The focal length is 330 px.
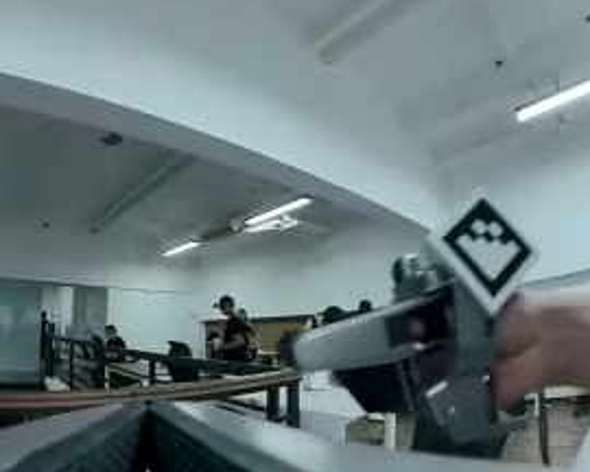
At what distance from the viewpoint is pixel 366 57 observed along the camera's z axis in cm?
306.9

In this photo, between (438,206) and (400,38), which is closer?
(400,38)

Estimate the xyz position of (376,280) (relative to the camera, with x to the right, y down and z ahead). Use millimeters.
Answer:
(1235, 654, 5293)

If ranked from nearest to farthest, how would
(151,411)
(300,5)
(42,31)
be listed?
(151,411)
(42,31)
(300,5)

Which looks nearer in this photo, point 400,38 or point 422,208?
point 400,38

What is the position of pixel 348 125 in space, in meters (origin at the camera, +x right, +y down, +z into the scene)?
(0.480, -0.910, 2.897)

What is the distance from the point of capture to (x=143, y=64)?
4.384ft

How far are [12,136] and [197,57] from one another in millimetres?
2675

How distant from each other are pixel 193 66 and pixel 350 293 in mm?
4441

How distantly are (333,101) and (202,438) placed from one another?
2.992 meters

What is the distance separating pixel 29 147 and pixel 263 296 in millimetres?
4477

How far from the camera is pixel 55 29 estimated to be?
3.290 ft

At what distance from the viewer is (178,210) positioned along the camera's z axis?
5268 mm

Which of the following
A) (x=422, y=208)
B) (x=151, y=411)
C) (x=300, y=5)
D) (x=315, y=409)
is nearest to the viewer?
(x=151, y=411)

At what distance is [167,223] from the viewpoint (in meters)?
5.658

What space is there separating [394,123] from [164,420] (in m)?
4.159

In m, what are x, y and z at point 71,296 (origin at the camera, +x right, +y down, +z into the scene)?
(-3.696, 1.078, 4.649)

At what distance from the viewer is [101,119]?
1205mm

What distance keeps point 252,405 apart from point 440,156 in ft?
14.228

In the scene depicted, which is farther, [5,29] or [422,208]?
[422,208]

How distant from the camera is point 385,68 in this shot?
3251 mm

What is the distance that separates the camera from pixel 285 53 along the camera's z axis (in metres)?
2.440

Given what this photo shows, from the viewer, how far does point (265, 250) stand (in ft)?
20.455
